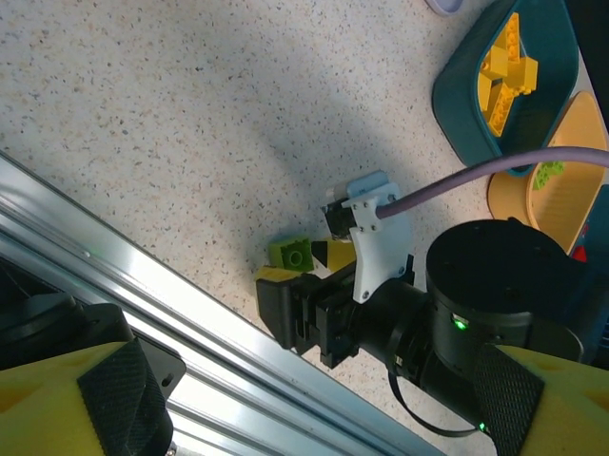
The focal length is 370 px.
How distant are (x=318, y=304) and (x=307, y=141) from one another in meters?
0.171

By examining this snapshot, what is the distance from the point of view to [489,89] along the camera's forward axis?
1.471 ft

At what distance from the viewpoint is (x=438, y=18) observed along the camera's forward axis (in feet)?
1.444

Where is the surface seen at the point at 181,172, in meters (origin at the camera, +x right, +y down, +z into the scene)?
(-0.096, -0.043, 0.288)

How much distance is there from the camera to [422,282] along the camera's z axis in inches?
17.95

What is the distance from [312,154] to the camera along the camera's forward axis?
0.354 m

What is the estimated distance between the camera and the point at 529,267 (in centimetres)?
15.5

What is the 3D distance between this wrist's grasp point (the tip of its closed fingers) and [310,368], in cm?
29.9

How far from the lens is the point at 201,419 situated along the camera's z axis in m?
0.311

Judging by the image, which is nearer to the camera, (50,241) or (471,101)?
(50,241)

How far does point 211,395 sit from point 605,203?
704 millimetres

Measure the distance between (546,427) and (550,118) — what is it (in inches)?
21.10

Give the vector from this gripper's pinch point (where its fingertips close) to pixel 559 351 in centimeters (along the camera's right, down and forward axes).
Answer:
(9.6, 1.4, 4.7)

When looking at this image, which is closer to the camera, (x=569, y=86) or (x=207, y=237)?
(x=207, y=237)

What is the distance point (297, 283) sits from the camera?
25.5cm

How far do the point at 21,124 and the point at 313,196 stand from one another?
229 millimetres

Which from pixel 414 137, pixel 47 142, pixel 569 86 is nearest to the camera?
pixel 47 142

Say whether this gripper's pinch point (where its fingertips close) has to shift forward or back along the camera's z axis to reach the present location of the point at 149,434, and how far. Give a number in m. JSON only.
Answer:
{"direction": "forward", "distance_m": 0.064}

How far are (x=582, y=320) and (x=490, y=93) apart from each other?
0.435m

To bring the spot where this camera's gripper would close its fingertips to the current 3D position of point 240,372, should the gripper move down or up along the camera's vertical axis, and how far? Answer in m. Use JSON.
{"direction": "down", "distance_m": 0.096}

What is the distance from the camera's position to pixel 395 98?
409mm

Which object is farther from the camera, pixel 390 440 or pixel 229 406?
pixel 390 440

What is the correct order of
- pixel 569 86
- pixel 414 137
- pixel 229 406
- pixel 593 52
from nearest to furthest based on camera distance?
pixel 229 406 < pixel 414 137 < pixel 569 86 < pixel 593 52

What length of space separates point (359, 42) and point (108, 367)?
38.2 cm

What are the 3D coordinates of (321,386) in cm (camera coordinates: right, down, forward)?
(1.7, 16.5, 38.3)

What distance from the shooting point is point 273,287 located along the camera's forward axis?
0.861ft

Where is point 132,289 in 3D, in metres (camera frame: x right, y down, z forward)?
(-0.129, 0.046, 0.276)
